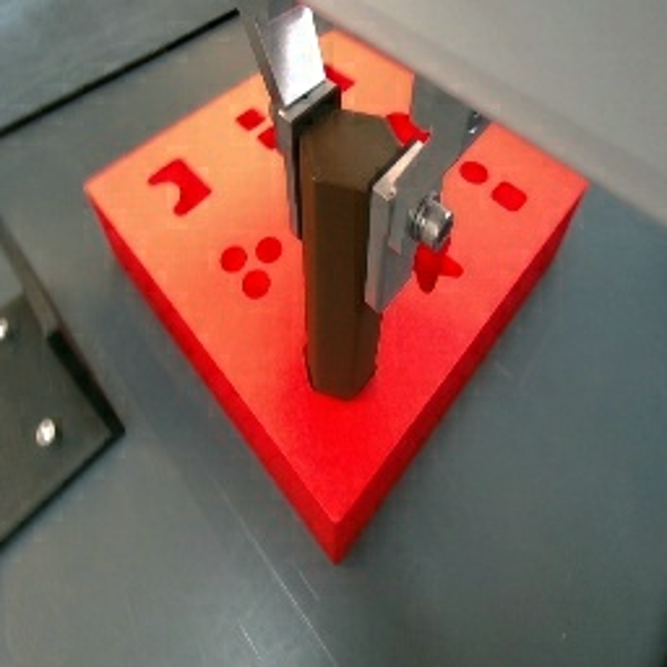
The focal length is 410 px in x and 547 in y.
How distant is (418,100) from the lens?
10.6 centimetres

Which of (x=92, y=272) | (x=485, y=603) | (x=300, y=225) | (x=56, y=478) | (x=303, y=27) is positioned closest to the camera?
(x=303, y=27)

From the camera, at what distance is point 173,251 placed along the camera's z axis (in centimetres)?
22.8

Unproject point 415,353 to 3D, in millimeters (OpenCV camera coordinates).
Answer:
(43, 7, 196)

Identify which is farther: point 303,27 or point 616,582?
point 616,582

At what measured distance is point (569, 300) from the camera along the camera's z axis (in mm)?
272

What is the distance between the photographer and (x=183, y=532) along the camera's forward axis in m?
0.20

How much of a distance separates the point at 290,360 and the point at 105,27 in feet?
1.24

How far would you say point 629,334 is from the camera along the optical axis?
0.851 feet

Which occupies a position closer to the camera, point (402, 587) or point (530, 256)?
point (402, 587)

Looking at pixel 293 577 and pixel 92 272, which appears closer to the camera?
pixel 293 577

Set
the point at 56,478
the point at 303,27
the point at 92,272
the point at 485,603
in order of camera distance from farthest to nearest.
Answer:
the point at 92,272 > the point at 56,478 > the point at 485,603 > the point at 303,27

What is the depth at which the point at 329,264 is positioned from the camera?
0.14 m

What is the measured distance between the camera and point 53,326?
0.18 metres

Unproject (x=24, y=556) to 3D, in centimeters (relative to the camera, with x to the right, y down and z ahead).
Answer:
(-15.0, 8.4, 20.1)

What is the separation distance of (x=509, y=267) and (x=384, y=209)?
0.13 metres

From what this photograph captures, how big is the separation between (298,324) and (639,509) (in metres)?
0.19

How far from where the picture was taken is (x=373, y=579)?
7.67 inches

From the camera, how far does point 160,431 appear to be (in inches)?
9.11

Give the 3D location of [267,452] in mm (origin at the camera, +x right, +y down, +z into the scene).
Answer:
(-29, 44, 199)

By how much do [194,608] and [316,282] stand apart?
132 millimetres

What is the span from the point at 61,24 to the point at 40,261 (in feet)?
0.69

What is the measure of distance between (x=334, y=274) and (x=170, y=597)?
0.14 metres
